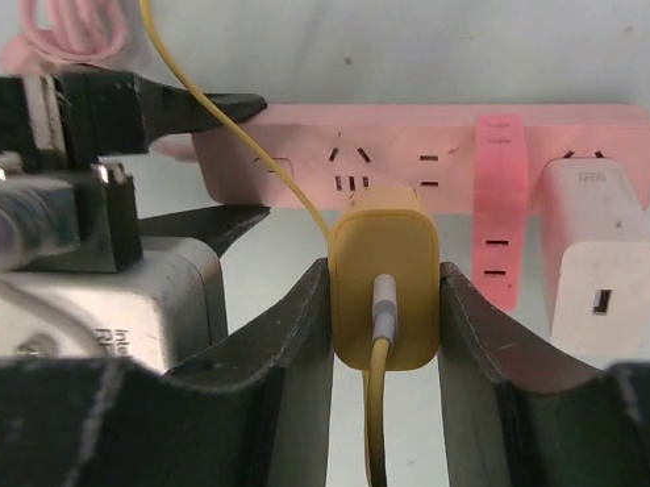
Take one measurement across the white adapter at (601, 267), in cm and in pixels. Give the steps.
True span ≈ 7.5 cm
Endpoints: (599, 159), (603, 355)
Span in pixels = √((603 - 599)² + (355 - 159)²) = 196 px
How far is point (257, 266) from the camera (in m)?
0.28
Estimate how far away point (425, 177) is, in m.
0.22
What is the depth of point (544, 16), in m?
0.24
